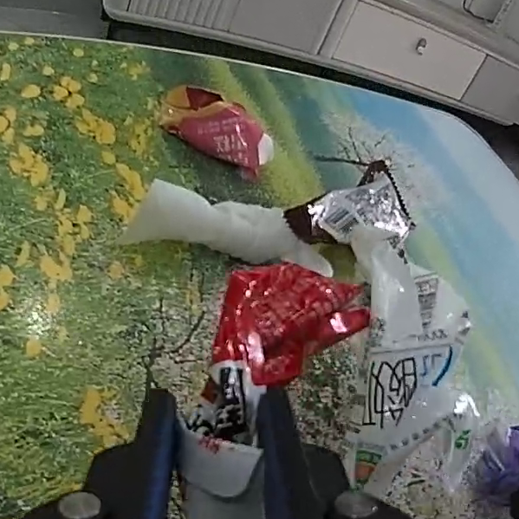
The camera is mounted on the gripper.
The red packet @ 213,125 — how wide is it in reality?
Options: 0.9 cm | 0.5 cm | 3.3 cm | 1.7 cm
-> 3.3 cm
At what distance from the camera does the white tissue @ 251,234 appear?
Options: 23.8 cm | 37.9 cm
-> 23.8 cm
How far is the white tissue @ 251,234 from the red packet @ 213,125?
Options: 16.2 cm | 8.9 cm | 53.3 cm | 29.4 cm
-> 8.9 cm
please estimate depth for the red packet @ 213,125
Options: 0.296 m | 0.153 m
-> 0.296 m
